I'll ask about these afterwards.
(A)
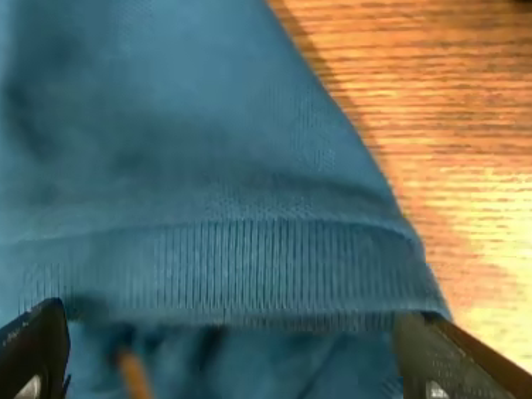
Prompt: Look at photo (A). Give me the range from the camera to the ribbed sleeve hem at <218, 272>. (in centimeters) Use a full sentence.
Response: The ribbed sleeve hem at <218, 272> is at a depth of 11 cm.

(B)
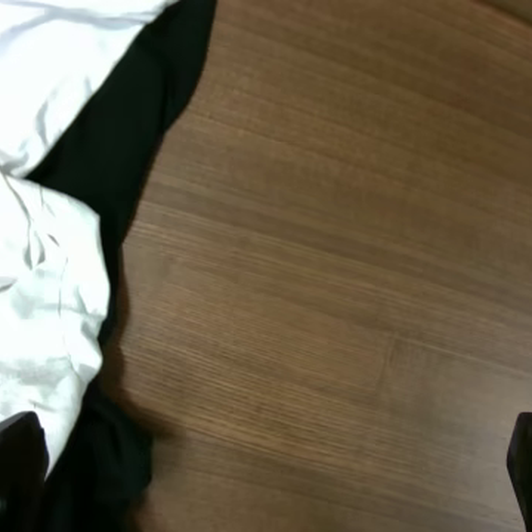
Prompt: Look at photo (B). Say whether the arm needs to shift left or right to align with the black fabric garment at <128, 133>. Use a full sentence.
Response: Horizontally, the black fabric garment at <128, 133> is offset from the gripper to the left.

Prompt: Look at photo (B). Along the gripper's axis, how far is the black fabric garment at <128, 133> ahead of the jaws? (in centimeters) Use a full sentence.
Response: The black fabric garment at <128, 133> lies ahead of the gripper tips, along the gripper axis, by 25 cm.

